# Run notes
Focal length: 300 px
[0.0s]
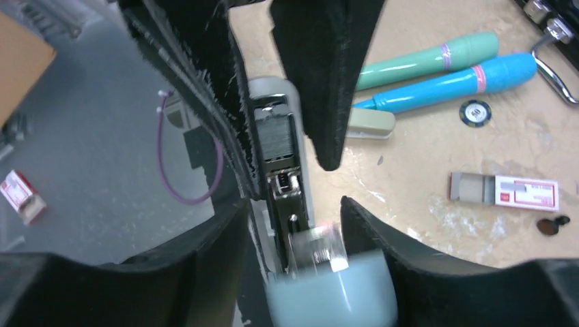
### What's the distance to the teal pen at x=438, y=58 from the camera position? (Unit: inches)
15.6 in.

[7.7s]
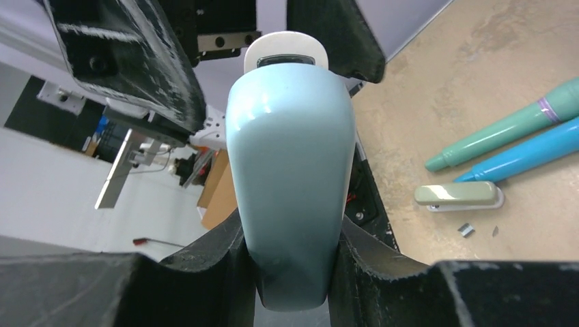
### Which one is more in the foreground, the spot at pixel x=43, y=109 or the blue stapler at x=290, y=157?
The blue stapler at x=290, y=157.

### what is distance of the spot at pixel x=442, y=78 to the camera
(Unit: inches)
21.2 in.

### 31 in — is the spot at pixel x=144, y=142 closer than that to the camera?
No.

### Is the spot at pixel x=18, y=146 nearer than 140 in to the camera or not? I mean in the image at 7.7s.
Yes.

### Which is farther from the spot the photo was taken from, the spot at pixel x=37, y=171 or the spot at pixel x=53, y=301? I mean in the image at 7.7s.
The spot at pixel x=37, y=171.

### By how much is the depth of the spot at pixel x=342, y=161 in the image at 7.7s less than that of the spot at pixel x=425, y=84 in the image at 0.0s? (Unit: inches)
13.0 in.

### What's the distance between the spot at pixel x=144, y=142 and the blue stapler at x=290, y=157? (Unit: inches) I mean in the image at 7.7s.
51.4 in.

